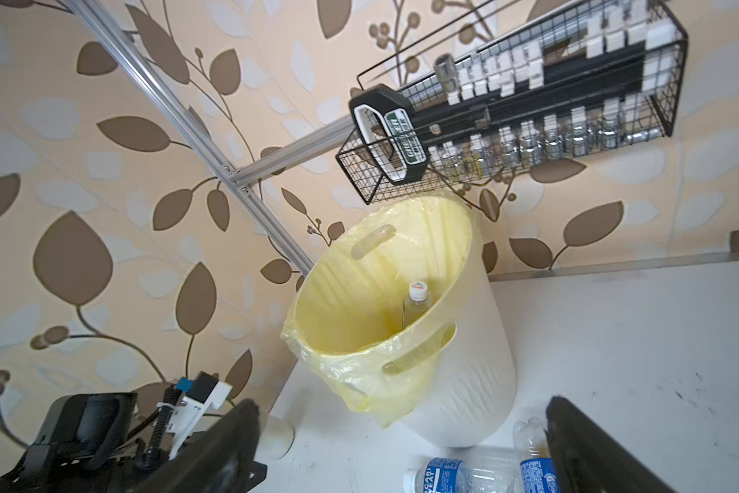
Prompt: What move in the plane at right angles to the fingers makes the tool tip face the bottle @ column 454, row 488 head-on?
(a) left by 7.0 cm; up by 34.0 cm
(b) right by 7.0 cm; down by 34.0 cm
(c) right by 7.0 cm; up by 34.0 cm
(d) left by 7.0 cm; down by 34.0 cm
Response: b

Prompt: How far should I advance the hand so its fingertips are level with the bottle @ column 454, row 488?
(a) 31.1 cm
(b) 15.0 cm
Response: b

Prompt: Quick one: lateral offset from the jaws to the bin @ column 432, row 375?
(a) right by 3.3 cm
(b) left by 3.3 cm
Response: a

